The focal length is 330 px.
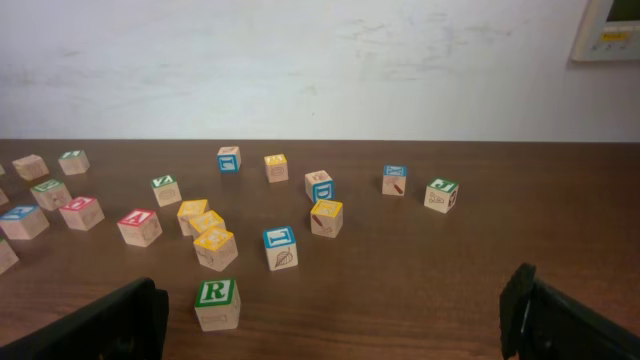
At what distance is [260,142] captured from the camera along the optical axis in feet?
2.111

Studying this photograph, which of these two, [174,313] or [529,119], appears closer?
[174,313]

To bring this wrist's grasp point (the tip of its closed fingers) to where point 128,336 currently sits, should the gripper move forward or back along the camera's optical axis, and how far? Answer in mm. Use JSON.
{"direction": "back", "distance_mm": 18}

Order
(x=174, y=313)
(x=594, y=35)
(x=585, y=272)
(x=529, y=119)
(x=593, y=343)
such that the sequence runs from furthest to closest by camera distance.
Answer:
(x=529, y=119), (x=594, y=35), (x=585, y=272), (x=174, y=313), (x=593, y=343)

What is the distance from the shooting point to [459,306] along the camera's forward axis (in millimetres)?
291

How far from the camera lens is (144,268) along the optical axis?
347 millimetres

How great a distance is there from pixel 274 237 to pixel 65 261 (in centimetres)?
24.2

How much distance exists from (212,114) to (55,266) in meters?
0.373

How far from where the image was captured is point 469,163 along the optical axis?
53.5 centimetres

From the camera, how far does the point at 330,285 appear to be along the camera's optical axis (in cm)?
31.8

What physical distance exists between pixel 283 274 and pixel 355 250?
0.084 meters

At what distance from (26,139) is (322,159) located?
0.670m

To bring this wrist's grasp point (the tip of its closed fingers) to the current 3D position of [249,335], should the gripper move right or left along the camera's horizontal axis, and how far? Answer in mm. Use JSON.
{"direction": "left", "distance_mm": 57}

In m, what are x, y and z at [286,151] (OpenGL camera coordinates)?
(-0.056, 0.050, -0.600)

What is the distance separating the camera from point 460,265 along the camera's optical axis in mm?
335

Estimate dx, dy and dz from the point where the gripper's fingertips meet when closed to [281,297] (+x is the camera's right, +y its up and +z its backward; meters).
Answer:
(-0.034, -0.078, -0.212)

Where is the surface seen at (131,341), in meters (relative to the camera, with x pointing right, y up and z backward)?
(-0.046, -0.040, -0.080)

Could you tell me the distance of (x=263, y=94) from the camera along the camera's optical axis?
61.2 cm

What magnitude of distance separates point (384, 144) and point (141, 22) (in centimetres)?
48.9

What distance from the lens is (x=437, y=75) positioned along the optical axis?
22.25 inches

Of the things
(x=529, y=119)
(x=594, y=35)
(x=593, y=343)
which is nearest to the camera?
(x=593, y=343)

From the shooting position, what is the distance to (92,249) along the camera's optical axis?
37.6 cm

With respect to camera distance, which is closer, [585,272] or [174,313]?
[174,313]

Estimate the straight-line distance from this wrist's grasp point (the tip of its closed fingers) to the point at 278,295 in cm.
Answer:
23.1

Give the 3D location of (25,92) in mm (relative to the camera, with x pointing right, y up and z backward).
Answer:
(-594, 176, -654)

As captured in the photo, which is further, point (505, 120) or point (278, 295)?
point (505, 120)

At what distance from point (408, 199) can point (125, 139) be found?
595 millimetres
